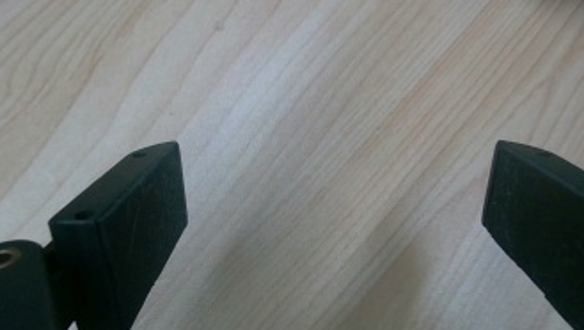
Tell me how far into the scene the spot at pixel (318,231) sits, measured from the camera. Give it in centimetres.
Around 12.4 centimetres
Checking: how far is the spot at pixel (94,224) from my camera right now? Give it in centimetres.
Around 6.7 centimetres
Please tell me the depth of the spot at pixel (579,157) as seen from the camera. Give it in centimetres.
Around 13.4 centimetres
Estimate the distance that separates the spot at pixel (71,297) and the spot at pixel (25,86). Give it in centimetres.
Around 10.8 centimetres
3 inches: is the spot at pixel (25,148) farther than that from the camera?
Yes
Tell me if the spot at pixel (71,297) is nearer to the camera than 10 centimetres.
Yes
